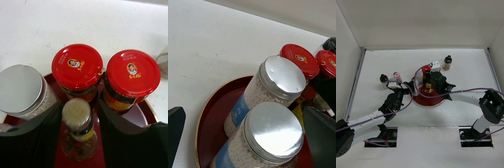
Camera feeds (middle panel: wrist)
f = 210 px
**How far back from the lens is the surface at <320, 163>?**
about 11.4 cm

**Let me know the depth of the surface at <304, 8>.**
about 66.5 cm

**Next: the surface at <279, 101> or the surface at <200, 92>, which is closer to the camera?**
the surface at <279, 101>

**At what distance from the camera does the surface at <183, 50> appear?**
about 41.0 cm

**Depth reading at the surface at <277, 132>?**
about 18.4 cm

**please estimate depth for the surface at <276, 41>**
about 57.6 cm

